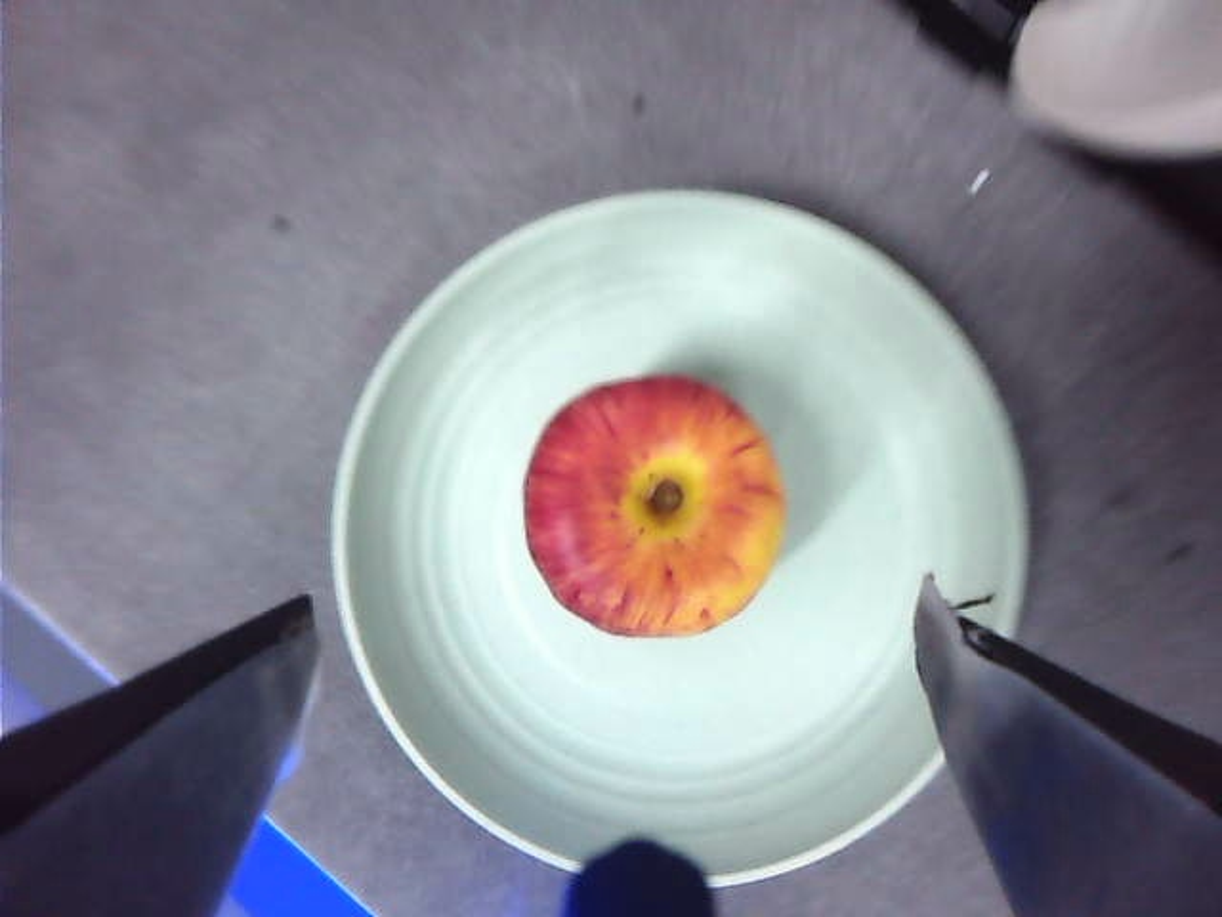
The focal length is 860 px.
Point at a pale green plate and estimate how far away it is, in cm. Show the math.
Position in the image: (480, 381)
Edges: (509, 843), (840, 230)
Size in the image = √((840 − 509)² + (843 − 230)²) = 697 px
True size ≈ 20.3 cm
Depth = focal length × true size ÷ size in the image = 860 × 20.3 ÷ 697 = 25.0 cm
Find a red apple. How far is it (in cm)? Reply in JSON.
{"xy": [655, 503], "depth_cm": 20.7}
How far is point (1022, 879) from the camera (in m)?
0.09
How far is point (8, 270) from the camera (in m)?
0.29
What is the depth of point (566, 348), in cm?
27.4
